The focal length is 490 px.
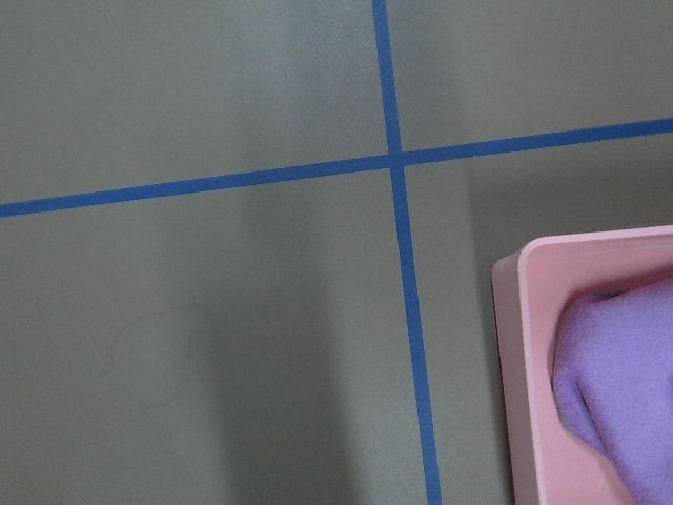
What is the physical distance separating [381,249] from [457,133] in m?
0.10

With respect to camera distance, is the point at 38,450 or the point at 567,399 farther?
the point at 38,450

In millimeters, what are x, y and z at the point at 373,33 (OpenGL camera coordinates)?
(27, 161, -360)

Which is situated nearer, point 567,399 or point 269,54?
point 567,399

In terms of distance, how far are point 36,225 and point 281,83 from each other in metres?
0.22

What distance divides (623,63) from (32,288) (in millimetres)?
471

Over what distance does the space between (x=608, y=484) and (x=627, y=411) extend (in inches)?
2.57

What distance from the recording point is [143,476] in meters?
0.37

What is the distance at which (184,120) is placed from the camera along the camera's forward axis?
37.0cm

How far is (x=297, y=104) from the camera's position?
0.36 metres

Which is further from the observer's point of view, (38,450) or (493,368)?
(38,450)

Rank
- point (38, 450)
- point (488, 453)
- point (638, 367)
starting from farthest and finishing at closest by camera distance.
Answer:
point (38, 450) > point (488, 453) > point (638, 367)

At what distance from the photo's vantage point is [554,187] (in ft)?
1.14

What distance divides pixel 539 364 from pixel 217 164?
27.5 centimetres

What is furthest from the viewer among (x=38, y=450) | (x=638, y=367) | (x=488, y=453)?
(x=38, y=450)

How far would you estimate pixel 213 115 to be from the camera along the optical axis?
1.210 feet

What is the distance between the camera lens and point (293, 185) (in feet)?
1.19

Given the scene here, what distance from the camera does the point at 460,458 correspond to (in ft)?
1.14

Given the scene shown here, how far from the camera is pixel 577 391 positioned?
0.32 metres

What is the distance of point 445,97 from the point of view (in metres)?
0.35

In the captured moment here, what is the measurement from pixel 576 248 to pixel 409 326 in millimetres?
127

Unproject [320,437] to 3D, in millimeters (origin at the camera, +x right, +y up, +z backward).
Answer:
(-13, -136, -356)

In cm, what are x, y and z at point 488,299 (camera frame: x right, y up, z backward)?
(10.8, -3.5, -34.9)
